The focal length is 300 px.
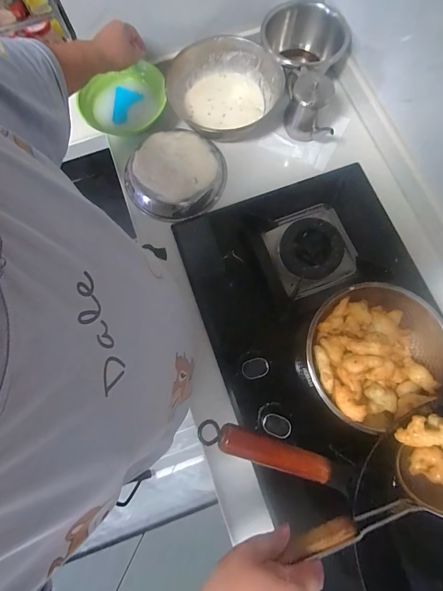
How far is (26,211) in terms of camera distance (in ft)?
0.692

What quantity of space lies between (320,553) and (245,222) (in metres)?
0.519

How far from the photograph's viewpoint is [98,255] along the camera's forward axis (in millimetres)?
267

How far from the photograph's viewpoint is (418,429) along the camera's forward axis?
42.5 cm

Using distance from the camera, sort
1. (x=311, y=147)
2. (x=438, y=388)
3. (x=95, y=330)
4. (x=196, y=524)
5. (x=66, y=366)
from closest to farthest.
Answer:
(x=66, y=366) → (x=95, y=330) → (x=438, y=388) → (x=311, y=147) → (x=196, y=524)

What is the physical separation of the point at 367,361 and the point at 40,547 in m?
0.452

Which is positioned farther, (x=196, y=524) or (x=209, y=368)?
(x=196, y=524)

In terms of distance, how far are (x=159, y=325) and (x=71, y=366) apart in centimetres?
12.9

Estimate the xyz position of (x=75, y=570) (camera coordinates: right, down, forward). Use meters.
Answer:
(-0.502, 0.936, 1.093)

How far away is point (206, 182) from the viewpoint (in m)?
0.627

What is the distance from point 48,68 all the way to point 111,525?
5.098 ft

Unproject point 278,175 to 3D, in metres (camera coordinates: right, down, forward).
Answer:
(0.128, -0.273, 0.665)

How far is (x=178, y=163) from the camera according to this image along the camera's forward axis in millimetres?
628

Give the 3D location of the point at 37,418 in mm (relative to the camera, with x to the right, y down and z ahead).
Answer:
(-115, 76, 193)

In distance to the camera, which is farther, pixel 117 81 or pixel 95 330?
pixel 117 81

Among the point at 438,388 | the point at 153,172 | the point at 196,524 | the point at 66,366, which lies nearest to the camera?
the point at 66,366

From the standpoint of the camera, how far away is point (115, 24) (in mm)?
519

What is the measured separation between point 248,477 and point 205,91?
0.828 metres

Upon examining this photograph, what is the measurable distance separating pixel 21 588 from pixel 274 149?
75.3 cm

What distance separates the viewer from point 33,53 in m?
0.389

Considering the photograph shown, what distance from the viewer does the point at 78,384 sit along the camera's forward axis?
22.6cm

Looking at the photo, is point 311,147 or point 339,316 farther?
point 311,147

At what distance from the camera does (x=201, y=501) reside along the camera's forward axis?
4.063 feet
